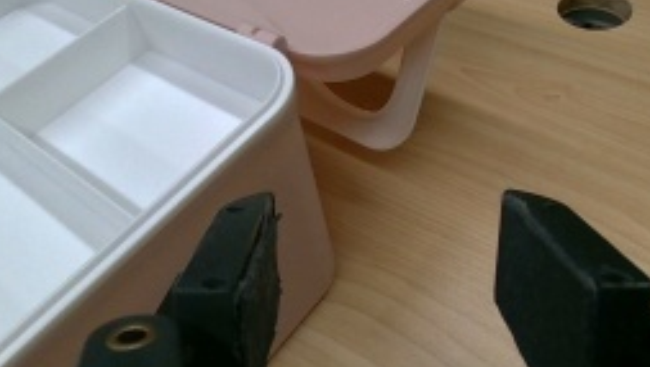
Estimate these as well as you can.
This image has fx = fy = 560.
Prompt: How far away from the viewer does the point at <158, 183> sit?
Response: 20.9 centimetres

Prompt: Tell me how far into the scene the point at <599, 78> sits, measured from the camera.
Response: 35.0 centimetres

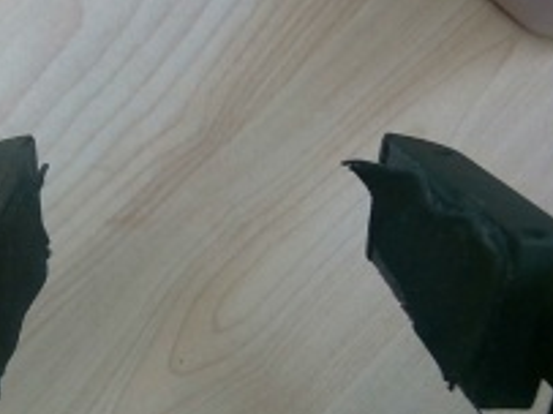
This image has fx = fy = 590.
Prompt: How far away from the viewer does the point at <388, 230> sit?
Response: 11.2 centimetres

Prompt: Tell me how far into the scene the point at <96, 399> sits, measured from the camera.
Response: 20.4 centimetres

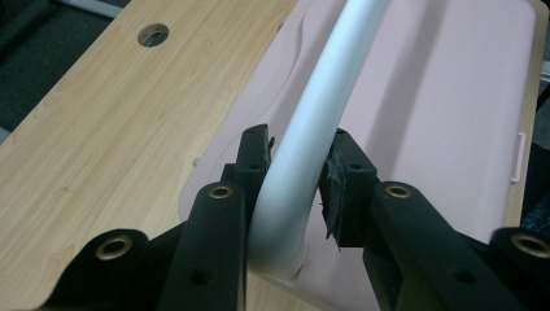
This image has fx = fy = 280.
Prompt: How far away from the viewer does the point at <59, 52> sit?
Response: 135.2 centimetres

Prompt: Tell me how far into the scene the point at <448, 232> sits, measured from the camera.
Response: 6.3 centimetres

